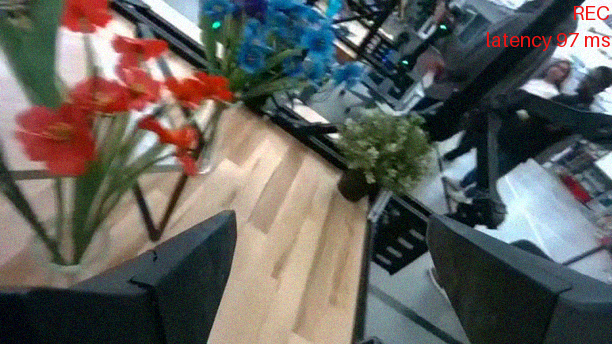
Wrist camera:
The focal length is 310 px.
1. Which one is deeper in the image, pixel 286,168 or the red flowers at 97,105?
Pixel 286,168
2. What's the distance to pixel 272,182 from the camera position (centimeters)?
60 centimetres
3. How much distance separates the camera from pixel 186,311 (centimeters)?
7 centimetres
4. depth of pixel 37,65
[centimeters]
18 centimetres
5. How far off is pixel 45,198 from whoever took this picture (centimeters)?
36 centimetres
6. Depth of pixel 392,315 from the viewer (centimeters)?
179 centimetres
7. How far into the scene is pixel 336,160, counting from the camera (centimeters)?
76 centimetres
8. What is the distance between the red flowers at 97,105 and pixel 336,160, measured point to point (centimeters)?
61 centimetres
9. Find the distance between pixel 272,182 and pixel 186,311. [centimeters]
53 centimetres
